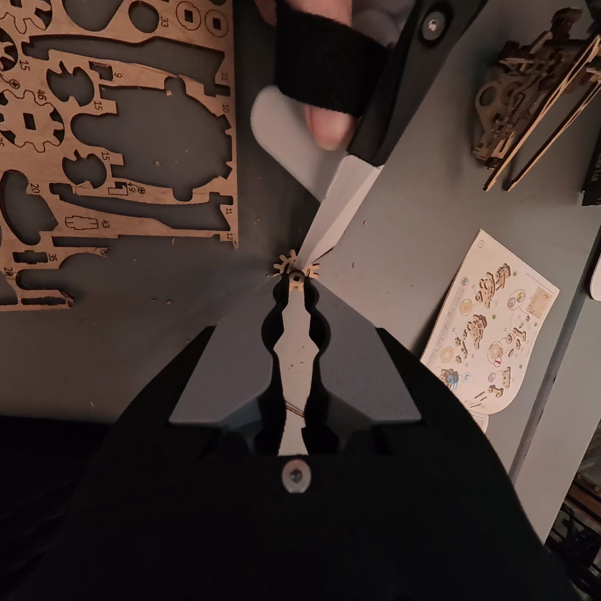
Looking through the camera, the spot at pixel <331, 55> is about 82 mm away.
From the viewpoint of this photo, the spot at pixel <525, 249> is 229 mm away.
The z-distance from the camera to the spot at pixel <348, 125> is 97 mm.
